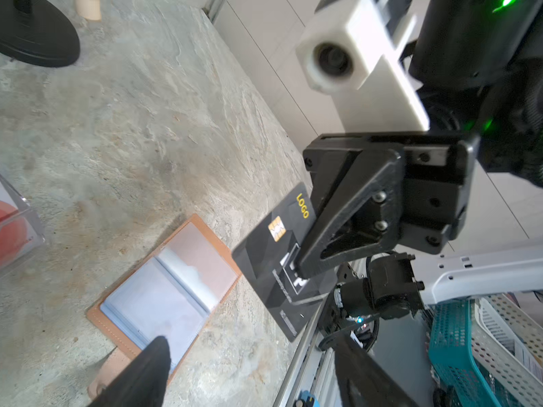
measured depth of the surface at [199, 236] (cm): 30.9
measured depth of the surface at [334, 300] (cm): 43.7
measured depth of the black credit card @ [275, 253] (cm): 12.2
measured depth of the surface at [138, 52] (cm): 39.1
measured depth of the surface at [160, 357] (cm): 7.8
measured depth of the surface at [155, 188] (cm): 29.7
